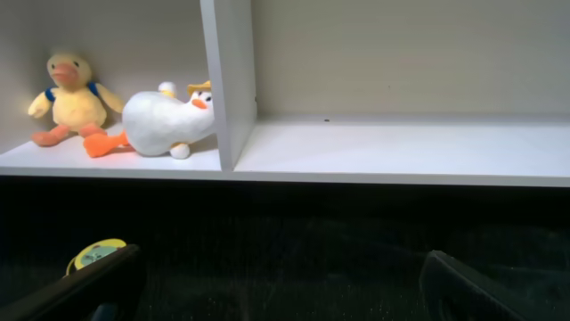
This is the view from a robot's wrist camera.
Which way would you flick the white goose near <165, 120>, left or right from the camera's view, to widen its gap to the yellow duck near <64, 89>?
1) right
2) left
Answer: 1
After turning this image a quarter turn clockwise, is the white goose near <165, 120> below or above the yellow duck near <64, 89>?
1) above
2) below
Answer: 2
